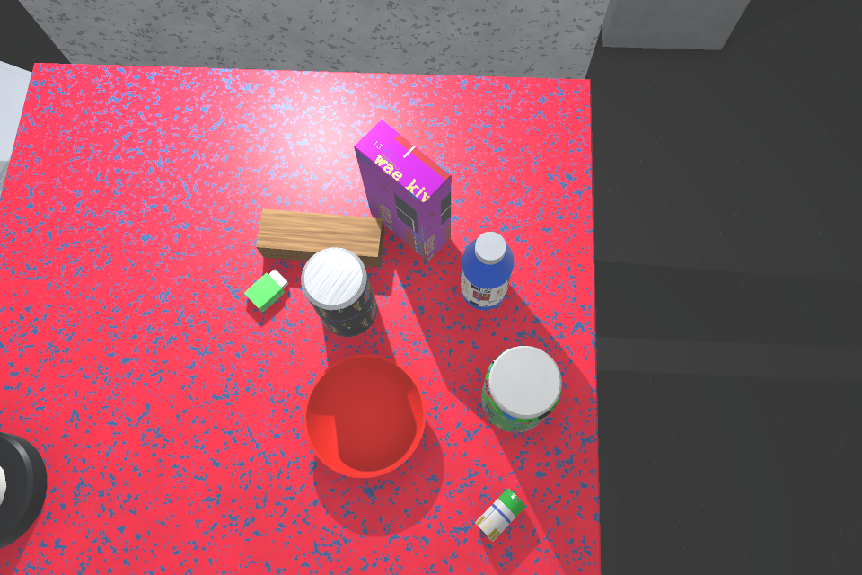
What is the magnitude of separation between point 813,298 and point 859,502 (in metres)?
0.472

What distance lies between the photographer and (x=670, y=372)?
65.94 inches

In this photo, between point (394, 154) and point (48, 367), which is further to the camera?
point (48, 367)

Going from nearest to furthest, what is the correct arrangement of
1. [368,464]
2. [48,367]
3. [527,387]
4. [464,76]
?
[527,387], [368,464], [48,367], [464,76]

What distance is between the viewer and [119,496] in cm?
76.9

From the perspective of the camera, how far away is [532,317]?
81.9 centimetres

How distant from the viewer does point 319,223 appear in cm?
82.2

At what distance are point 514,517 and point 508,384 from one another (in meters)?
0.158

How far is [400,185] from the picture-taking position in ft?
2.273

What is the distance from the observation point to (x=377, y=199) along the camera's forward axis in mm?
789

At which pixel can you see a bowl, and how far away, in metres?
[365,416], 0.785 metres

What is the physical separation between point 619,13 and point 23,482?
1666 mm

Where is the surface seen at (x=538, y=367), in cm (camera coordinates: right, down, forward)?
(10.3, 7.7, 68.6)

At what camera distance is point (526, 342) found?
81.0 centimetres

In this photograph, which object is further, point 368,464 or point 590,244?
point 590,244

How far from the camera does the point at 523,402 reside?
0.676 meters

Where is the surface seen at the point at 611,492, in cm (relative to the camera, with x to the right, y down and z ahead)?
(40.3, 46.0, 159.6)

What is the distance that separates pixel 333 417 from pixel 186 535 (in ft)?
0.642

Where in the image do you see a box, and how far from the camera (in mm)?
[406,190], 689 mm
